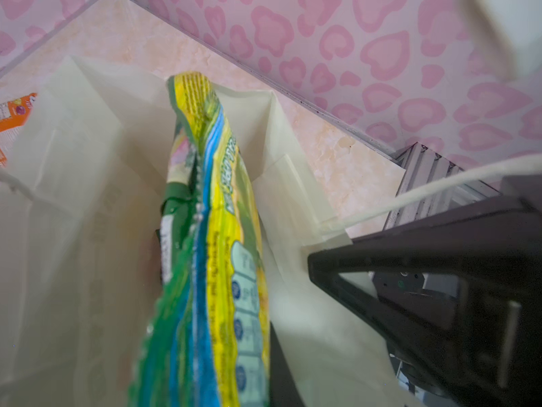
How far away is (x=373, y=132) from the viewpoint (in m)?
0.514

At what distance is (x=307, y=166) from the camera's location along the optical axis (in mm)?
116

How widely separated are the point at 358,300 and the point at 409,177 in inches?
16.72

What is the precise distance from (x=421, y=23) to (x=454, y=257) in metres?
0.390

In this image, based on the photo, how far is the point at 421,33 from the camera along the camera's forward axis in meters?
0.345

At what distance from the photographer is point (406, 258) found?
0.293ft

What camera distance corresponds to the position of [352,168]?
44.3 centimetres

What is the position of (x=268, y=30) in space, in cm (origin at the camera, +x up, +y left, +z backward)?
(31.1, 0.6, -43.8)

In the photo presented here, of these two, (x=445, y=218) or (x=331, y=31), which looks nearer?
(x=445, y=218)

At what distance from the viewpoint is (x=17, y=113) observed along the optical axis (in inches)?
12.24

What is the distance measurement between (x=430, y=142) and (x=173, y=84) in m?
0.522

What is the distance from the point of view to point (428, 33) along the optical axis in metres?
0.342

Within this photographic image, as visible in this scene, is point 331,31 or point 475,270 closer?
point 475,270

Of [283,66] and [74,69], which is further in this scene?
[283,66]

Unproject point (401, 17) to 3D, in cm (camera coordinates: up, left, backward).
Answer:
(24.6, -18.2, -34.1)

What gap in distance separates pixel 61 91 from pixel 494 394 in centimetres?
21.1

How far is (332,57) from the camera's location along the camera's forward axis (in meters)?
0.427

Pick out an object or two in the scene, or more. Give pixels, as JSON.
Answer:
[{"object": "white cord handle", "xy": [424, 190]}]
